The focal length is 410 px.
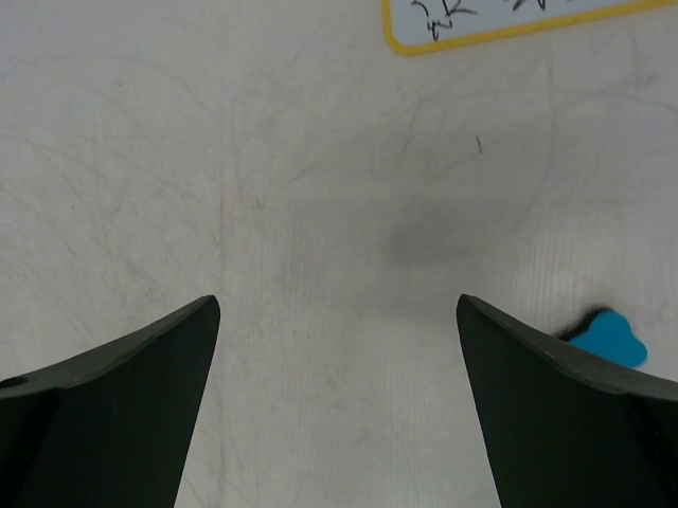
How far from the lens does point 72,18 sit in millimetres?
395

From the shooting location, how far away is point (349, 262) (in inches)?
12.93

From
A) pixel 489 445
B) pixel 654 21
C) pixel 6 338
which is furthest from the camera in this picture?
pixel 6 338

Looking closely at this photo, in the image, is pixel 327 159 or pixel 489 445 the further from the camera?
pixel 327 159

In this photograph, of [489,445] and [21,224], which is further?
[21,224]

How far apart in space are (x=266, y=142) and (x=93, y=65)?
0.659ft

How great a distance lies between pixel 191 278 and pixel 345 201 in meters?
0.16

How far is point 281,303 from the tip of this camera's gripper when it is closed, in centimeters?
20.5

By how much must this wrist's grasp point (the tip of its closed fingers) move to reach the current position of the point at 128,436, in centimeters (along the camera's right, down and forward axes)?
(-4.5, 2.1, -6.0)

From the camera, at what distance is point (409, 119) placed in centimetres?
30.9

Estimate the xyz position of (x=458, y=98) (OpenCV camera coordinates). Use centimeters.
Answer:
(8.5, -11.6, 29.8)

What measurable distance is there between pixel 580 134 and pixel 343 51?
0.598 feet

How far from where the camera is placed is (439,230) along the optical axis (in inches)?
12.08

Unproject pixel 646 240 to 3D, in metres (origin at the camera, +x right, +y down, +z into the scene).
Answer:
(0.201, -0.012, 0.269)

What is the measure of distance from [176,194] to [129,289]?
10.5 cm

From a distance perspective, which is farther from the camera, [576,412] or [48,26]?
[48,26]

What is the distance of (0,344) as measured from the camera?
17.79 inches

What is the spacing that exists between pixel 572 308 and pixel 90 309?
1.413 feet

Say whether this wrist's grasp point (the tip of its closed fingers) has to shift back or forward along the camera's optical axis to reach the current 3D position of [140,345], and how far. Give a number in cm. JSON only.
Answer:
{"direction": "back", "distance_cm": 5.2}

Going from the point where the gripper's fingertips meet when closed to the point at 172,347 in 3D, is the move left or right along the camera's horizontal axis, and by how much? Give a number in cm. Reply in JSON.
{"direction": "left", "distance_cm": 4.4}

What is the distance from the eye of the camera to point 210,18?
0.35 metres

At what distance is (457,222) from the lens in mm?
303

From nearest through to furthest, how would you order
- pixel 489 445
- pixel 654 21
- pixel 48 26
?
pixel 489 445, pixel 654 21, pixel 48 26

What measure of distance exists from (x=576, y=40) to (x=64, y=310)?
0.51 metres

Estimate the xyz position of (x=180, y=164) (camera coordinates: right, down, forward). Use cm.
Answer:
(-14.3, -8.5, 36.9)

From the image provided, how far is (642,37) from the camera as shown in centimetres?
26.3

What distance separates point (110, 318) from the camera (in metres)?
0.40
